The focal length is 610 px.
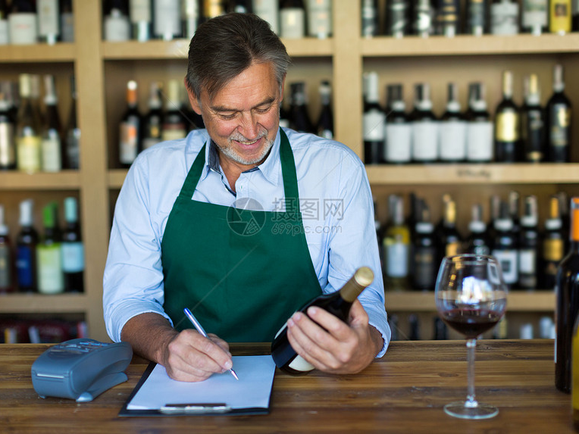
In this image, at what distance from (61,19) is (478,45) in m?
1.26

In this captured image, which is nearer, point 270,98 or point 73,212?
point 270,98

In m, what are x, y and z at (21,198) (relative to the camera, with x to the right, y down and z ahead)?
(-0.93, -0.07, 2.13)

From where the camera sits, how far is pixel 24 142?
1898 mm

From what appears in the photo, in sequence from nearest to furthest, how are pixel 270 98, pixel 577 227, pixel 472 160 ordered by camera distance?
pixel 577 227 → pixel 270 98 → pixel 472 160

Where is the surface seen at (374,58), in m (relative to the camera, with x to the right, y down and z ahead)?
(0.27, -0.51, 1.97)

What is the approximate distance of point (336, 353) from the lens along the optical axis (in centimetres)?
79

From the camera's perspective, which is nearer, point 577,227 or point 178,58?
point 577,227

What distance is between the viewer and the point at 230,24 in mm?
1149

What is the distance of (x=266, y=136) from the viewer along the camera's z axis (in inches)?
46.8

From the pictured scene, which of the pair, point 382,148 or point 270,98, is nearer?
point 270,98

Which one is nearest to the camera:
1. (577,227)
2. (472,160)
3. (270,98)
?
(577,227)

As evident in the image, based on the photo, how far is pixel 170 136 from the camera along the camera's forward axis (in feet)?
6.22

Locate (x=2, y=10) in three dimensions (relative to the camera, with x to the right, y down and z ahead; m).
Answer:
(-0.92, -0.66, 1.96)

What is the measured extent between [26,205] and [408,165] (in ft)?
3.82

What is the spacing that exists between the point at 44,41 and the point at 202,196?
3.20 feet

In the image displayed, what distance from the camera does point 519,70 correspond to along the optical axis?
199 centimetres

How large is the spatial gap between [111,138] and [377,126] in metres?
0.83

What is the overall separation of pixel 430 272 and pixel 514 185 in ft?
1.48

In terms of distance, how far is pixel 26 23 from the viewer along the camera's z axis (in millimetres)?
1858

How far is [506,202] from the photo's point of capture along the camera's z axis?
6.30ft

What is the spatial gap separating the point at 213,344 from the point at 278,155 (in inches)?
22.6

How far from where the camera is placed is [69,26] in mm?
1898
